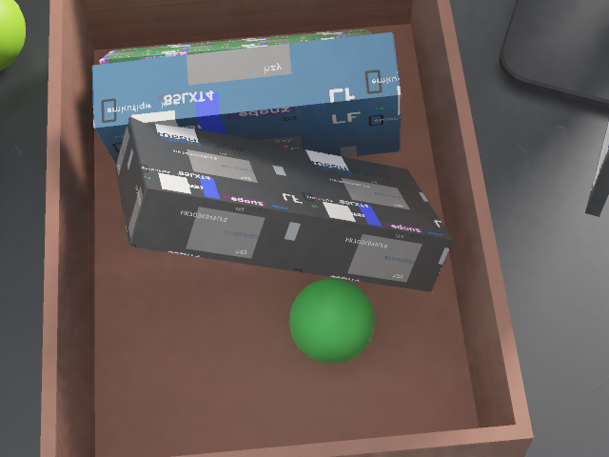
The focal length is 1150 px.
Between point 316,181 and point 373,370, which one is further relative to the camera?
point 373,370

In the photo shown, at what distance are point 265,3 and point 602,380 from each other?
14.22 inches

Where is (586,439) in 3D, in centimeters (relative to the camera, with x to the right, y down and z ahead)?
(17.9, 13.4, 72.8)

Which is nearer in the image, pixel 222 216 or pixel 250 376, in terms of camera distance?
pixel 222 216

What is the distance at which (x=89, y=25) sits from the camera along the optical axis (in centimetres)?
85.3

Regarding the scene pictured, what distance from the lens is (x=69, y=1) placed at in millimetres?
784

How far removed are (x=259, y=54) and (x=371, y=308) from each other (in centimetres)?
17.6

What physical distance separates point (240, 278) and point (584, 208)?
0.247 meters

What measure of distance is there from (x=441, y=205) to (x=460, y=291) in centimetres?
7.7

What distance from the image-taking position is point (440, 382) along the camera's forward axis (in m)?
0.745

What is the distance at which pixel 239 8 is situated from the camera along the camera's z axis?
851 mm

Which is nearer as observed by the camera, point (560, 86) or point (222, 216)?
point (222, 216)

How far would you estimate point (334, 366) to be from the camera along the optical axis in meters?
0.752

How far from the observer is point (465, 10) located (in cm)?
89.4

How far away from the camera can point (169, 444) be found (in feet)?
2.390

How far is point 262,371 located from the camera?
2.463 feet

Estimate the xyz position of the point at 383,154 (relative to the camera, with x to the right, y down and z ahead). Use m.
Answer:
(0.057, -0.053, 0.829)
